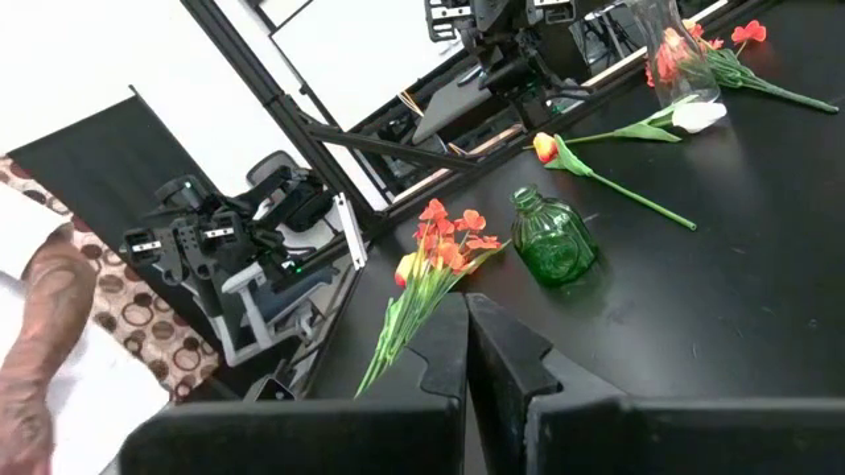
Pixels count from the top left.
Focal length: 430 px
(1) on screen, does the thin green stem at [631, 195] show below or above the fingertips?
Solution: The thin green stem at [631, 195] appears above the fingertips in the camera image.
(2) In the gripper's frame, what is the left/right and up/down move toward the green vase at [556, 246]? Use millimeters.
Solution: To center the green vase at [556, 246] on the tool axis, the gripper moves 94 mm right and 78 mm down.
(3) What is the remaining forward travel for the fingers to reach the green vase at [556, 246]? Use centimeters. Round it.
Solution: Still 24 cm.
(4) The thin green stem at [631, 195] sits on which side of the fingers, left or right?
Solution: Right, judging by the image.
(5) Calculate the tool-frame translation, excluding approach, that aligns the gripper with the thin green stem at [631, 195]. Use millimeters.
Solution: Move the gripper 185 mm right and 53 mm down.
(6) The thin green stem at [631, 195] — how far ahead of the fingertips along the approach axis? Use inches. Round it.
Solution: 12 in more.
